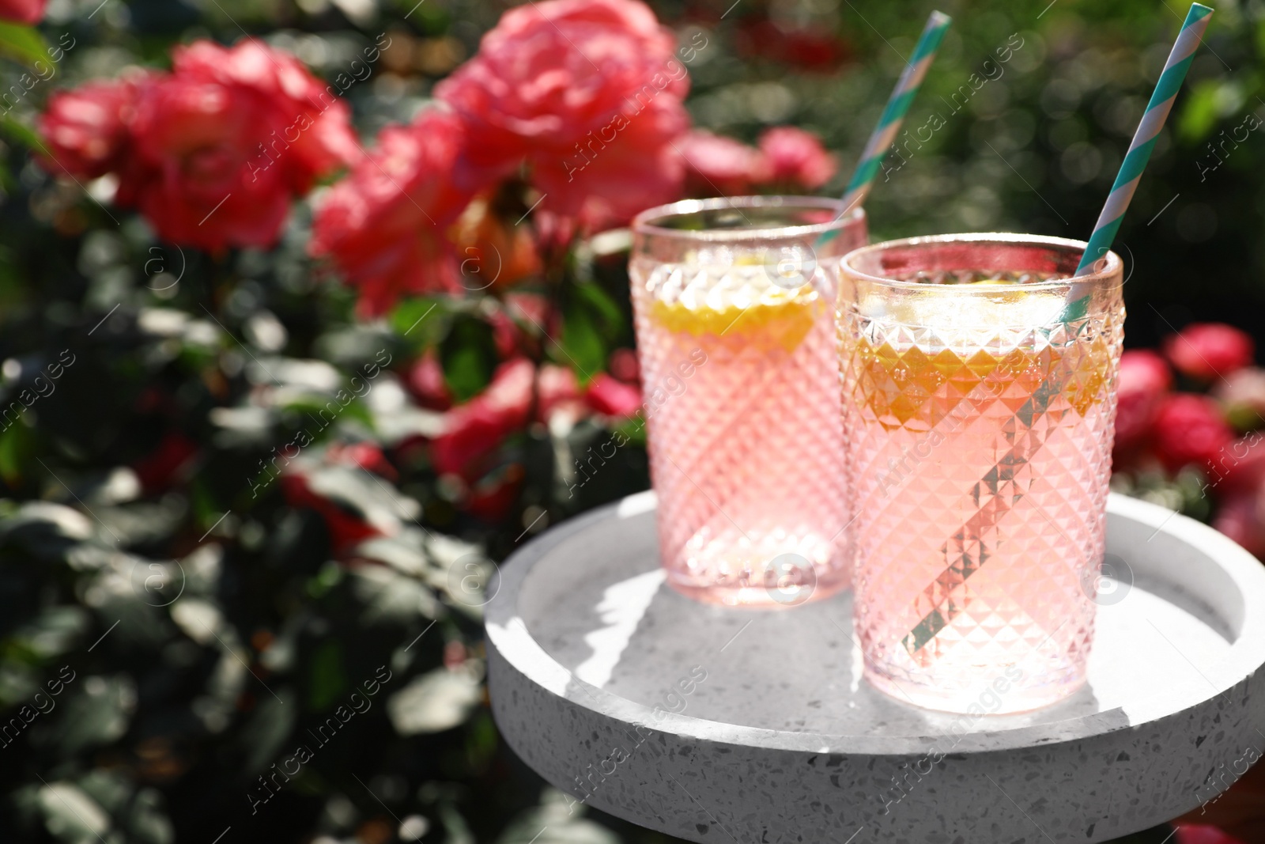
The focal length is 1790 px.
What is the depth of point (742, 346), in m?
0.597
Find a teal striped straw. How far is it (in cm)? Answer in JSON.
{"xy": [893, 115], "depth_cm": 58.8}
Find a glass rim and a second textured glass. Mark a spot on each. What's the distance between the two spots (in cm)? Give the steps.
Glass rim: at (986, 240), depth ≈ 54.8 cm
Second textured glass: at (979, 462), depth ≈ 51.2 cm
Gap in the image plane ≈ 6.8 cm
Depth gap = 54.8 - 51.2 = 3.6 cm
Straight-line distance = √(gap in the image plane² + depth gap²) = √(6.8² + 3.6²) = 7.7 cm
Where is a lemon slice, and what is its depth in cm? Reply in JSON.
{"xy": [744, 319], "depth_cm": 59.4}
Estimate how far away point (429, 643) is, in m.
0.679
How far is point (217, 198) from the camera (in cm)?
70.6
